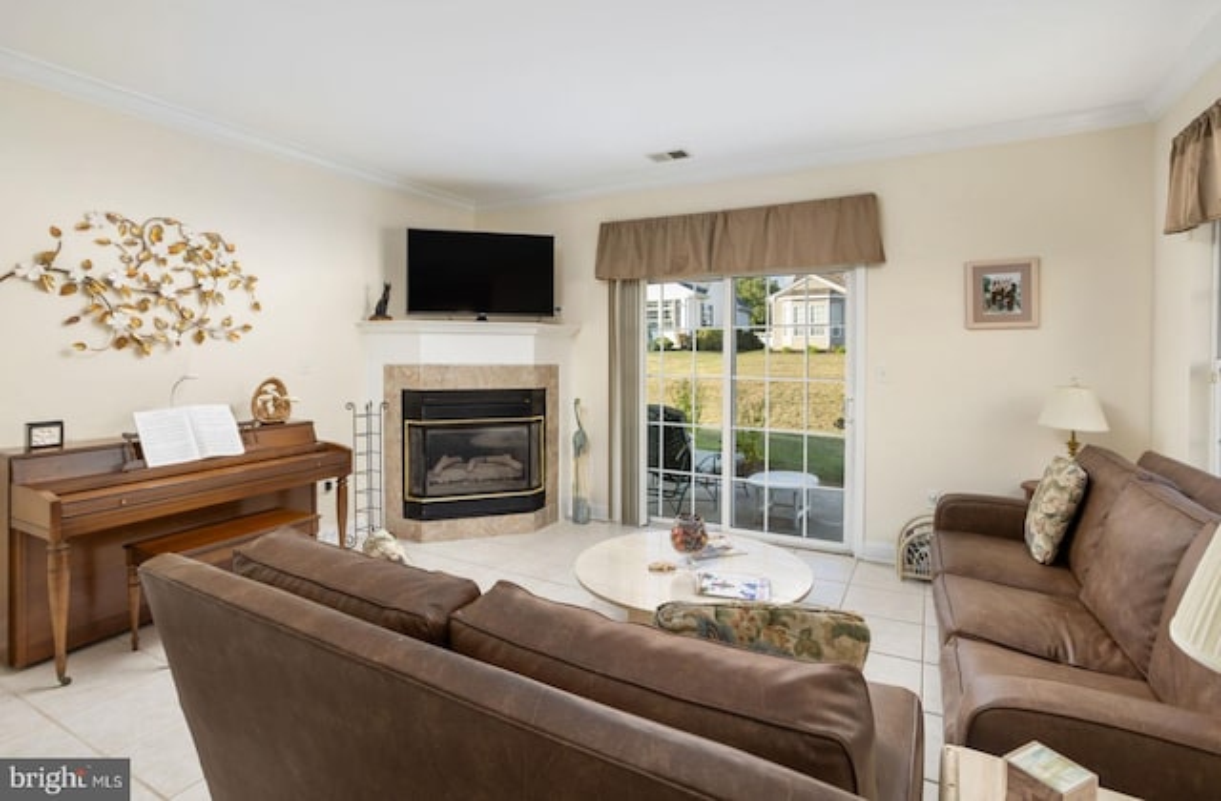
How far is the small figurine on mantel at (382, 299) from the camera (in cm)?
450.8
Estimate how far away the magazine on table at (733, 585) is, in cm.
248.0
